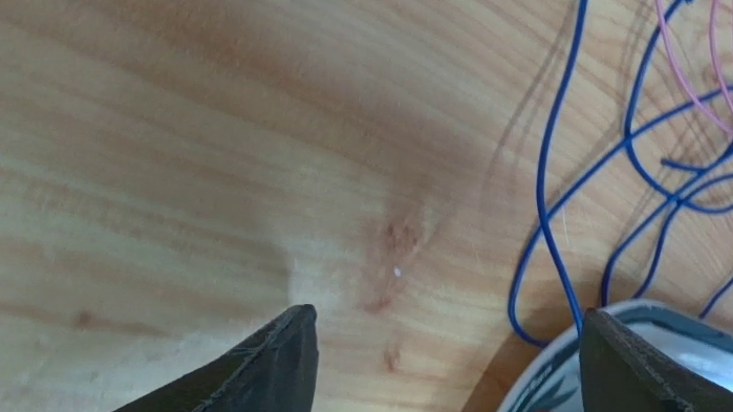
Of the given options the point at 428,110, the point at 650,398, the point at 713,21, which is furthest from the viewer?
the point at 713,21

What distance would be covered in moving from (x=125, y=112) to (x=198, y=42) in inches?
0.71

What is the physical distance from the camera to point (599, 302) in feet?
0.70

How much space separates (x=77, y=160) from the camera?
0.418 feet

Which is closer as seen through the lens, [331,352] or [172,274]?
[172,274]

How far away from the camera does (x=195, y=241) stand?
0.14 metres

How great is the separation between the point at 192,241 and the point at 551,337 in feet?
0.39

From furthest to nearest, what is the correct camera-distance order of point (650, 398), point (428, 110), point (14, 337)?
point (428, 110)
point (14, 337)
point (650, 398)

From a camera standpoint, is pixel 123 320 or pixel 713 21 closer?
pixel 123 320

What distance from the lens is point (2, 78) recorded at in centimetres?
11.8

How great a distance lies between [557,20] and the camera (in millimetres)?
162

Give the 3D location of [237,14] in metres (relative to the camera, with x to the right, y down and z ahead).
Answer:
(-0.023, -0.035, 0.130)

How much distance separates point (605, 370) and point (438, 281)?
0.06 meters

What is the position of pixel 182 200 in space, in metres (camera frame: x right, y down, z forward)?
(-0.035, -0.001, 0.139)

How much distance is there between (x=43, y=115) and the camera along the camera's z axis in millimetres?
122

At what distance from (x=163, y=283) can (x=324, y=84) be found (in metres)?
0.05

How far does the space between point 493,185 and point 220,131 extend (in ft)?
0.23

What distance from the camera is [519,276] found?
0.19 meters

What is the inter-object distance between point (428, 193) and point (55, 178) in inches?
3.11

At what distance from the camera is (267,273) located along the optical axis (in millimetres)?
154

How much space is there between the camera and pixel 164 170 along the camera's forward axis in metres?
0.14

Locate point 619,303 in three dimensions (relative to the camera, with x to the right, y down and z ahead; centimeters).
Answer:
(7.6, 2.9, 19.6)

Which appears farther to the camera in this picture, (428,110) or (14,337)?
(428,110)
